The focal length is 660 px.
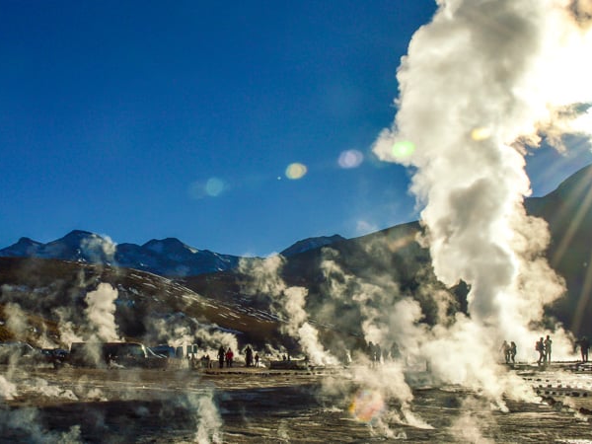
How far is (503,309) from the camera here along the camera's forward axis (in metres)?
36.2

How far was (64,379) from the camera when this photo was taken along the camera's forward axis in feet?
90.8

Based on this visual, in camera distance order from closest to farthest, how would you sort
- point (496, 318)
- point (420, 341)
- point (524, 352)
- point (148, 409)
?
point (148, 409), point (496, 318), point (524, 352), point (420, 341)

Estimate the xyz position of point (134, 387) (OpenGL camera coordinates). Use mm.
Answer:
(-5844, -6002, -24123)

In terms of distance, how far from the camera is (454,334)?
37.3 metres

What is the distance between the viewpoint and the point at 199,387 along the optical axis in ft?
83.5

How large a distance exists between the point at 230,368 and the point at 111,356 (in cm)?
1014

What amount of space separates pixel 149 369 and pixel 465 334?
2655 centimetres

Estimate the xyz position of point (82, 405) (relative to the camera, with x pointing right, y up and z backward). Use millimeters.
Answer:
(-5152, -4423, -16109)

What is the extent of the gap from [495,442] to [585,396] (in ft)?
37.8

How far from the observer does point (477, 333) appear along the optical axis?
1427 inches

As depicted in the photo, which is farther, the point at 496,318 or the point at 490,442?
the point at 496,318

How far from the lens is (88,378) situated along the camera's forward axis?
1192 inches

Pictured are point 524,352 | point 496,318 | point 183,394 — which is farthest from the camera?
point 524,352

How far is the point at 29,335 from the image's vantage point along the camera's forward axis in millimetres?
72333

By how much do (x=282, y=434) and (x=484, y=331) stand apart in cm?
2732

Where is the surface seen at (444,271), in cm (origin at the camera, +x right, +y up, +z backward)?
(918, -308, -4020)

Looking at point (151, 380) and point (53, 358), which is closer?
point (151, 380)

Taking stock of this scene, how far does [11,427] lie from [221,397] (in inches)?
394

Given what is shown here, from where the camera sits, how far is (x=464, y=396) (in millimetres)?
20366

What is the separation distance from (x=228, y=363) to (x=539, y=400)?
4239 centimetres

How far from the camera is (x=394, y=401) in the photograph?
18940 millimetres

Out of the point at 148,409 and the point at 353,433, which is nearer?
the point at 353,433
